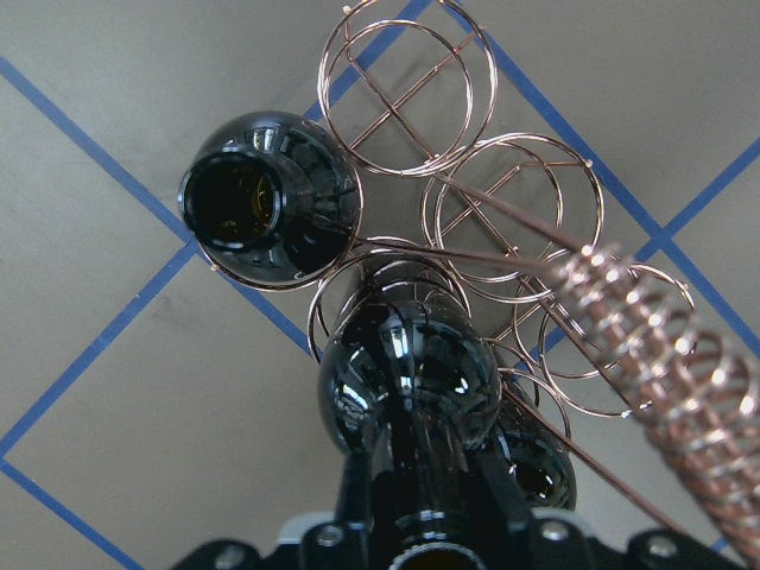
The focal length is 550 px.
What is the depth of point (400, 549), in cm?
11.7
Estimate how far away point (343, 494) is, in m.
0.134
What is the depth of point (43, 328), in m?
0.405
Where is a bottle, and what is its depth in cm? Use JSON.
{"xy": [270, 192], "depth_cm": 19.6}
